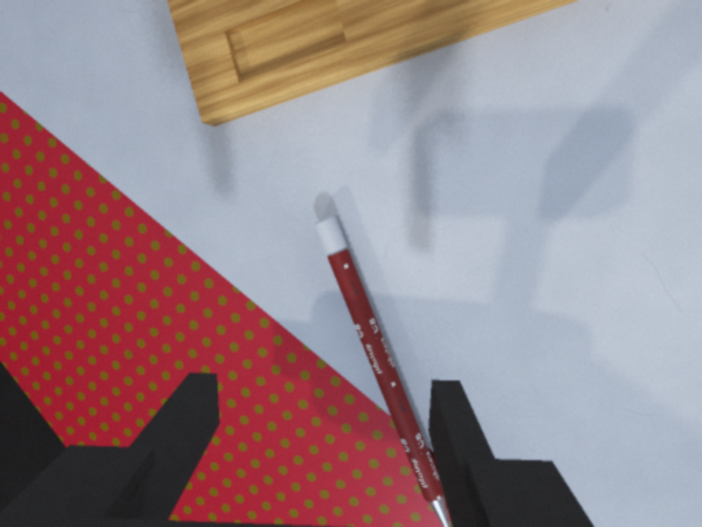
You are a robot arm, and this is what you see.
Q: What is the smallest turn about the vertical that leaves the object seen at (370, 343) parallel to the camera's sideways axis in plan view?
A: ~68 degrees
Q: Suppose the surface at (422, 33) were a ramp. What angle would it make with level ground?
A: ~0 degrees
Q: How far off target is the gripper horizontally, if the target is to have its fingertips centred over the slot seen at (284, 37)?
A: ~13 cm
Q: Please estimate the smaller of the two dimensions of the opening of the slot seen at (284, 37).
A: ~2 cm
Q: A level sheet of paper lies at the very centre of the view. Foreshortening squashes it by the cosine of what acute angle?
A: ~16 degrees
